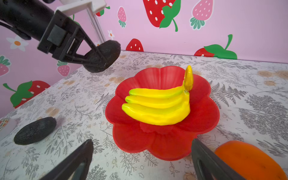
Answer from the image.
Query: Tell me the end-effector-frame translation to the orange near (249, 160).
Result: That's 13.1 centimeters to the right, 4.1 centimeters down and 0.8 centimeters forward.
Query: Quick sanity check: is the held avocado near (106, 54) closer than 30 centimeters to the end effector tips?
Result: yes
